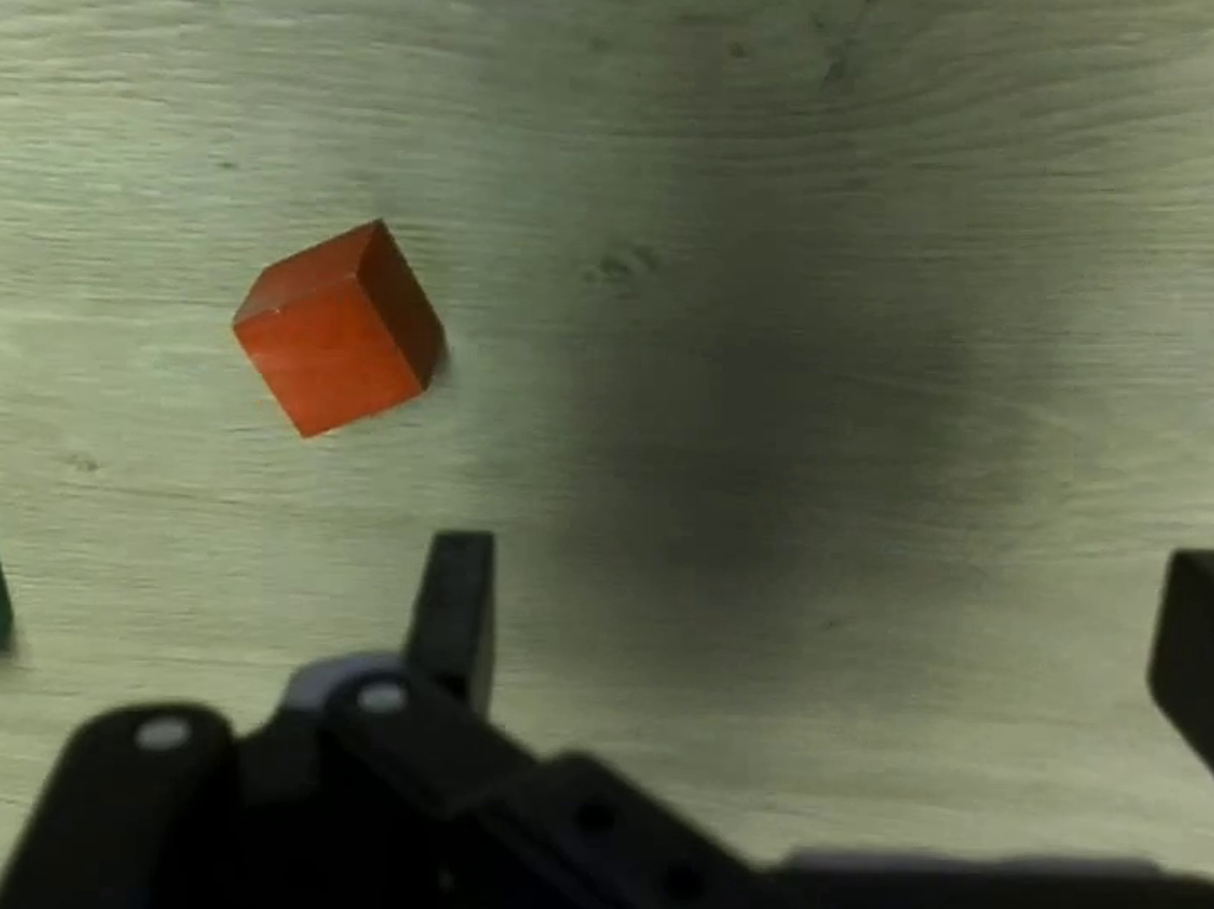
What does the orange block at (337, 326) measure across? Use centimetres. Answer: ~5.0cm
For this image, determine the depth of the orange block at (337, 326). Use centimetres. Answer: ~32.2cm
